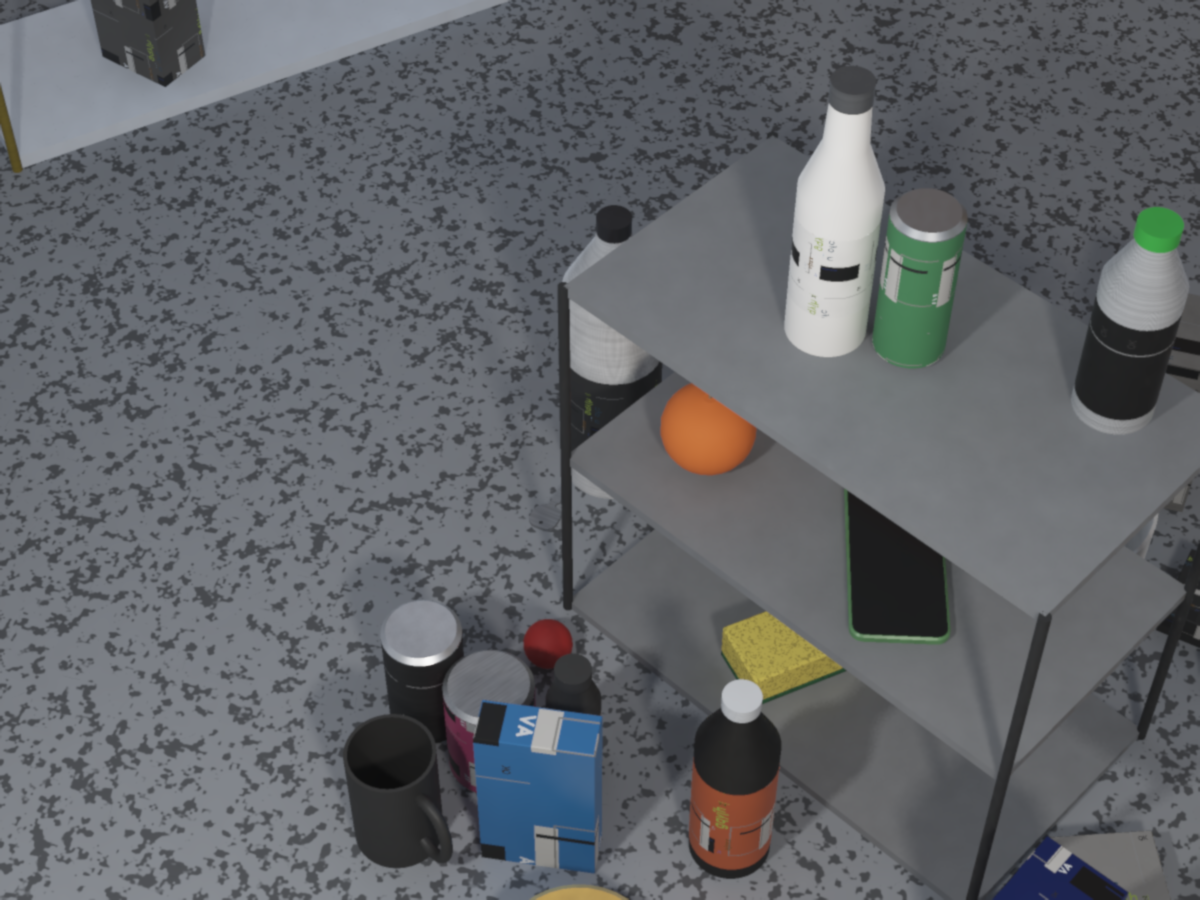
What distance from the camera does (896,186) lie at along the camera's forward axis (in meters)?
2.290

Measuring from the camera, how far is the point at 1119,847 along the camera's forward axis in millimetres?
1737

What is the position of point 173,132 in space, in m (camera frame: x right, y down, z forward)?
(-0.459, -0.342, 2.344)

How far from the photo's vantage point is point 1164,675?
1764 mm

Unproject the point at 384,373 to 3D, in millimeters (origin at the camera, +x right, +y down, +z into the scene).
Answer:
(-209, -74, 2111)

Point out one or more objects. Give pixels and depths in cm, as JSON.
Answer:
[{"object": "box", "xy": [539, 785], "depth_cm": 166.2}, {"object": "ball", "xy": [547, 642], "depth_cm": 185.1}]

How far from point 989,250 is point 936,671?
0.715 metres

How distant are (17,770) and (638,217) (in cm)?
85.6

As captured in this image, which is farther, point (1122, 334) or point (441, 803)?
point (441, 803)

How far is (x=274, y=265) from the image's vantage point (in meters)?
2.209

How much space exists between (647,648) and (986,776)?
307mm

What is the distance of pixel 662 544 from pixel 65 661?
53.4 centimetres

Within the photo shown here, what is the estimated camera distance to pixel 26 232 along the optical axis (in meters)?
2.241

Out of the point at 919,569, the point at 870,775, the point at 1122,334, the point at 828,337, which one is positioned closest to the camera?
the point at 1122,334

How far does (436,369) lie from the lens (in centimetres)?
211.4

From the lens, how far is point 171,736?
1.834 metres

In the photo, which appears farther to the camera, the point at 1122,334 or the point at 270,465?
the point at 270,465

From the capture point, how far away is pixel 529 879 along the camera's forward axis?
68.71 inches
